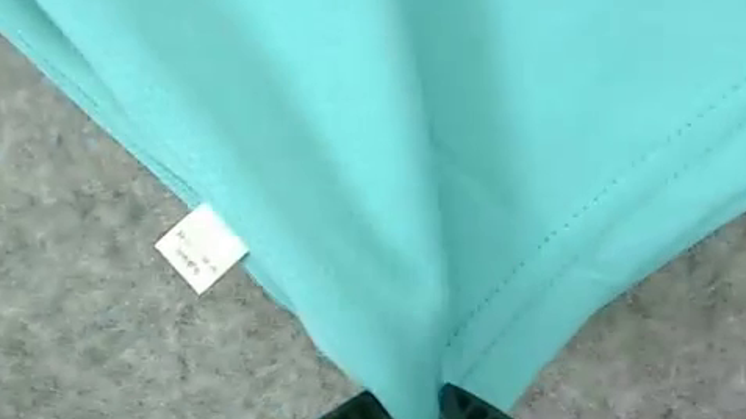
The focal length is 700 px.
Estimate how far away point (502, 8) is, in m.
0.137
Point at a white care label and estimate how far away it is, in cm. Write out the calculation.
Pixel: (202, 249)
Edges: (179, 222), (224, 272)
Size in pixels = √((224 - 179)² + (272 - 222)²) = 67 px
Physical size ≈ 1.5 cm
Depth = focal length × physical size / size in pixels = 700 × 1.5 / 67 = 15.7 cm
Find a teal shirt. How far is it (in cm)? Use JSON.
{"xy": [479, 99], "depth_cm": 14.4}
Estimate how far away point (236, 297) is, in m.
0.175
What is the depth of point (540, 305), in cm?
15.5
